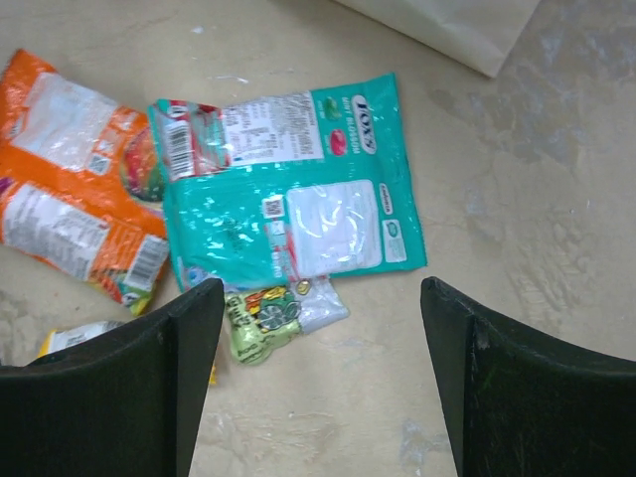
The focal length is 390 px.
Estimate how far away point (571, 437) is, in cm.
6.1
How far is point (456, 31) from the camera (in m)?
0.253
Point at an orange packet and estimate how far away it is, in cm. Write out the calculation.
Position in the image: (82, 184)
Endpoints: (38, 258), (119, 106)
Size in the image = sqrt((119 - 38)^2 + (258 - 106)^2) = 172 px
Actual size ≈ 11.4 cm
Depth = focal length * actual size / size in the image = 390 * 11.4 / 172 = 25.8 cm
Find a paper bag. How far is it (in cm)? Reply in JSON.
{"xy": [475, 32], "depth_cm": 25.0}
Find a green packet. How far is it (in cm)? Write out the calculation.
Position in the image: (265, 317)
Endpoints: (232, 330), (347, 310)
Size in the image = sqrt((347 - 232)^2 + (330 - 310)^2) = 117 px
Actual size ≈ 8.0 cm
Depth = focal length * actual size / size in the image = 390 * 8.0 / 117 = 26.7 cm
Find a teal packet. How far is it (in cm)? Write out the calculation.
Position in the image: (288, 189)
Endpoints: (164, 199), (408, 170)
Size in the image = sqrt((408 - 164)^2 + (199 - 170)^2) = 246 px
Actual size ≈ 16.6 cm
Depth = focal length * actual size / size in the image = 390 * 16.6 / 246 = 26.3 cm
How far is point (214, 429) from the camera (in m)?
0.271
